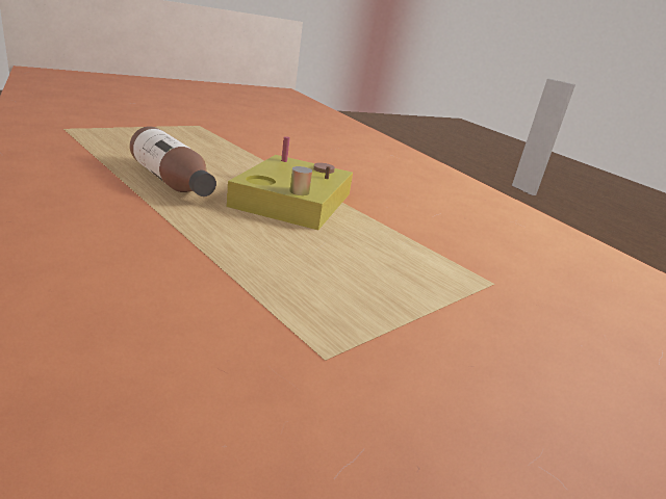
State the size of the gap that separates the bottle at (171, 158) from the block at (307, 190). 1.4 cm
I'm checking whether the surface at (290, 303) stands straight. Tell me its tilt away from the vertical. 90°
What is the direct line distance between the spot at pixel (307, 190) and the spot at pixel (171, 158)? 17.6 cm
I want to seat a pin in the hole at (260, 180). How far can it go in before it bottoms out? 0.5 cm
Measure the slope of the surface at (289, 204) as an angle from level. 90°
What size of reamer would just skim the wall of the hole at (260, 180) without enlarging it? 3.8 cm
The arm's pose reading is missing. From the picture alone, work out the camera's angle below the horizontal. 26°
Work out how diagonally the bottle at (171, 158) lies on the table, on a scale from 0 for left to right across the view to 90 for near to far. 49°
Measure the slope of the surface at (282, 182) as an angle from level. 0°
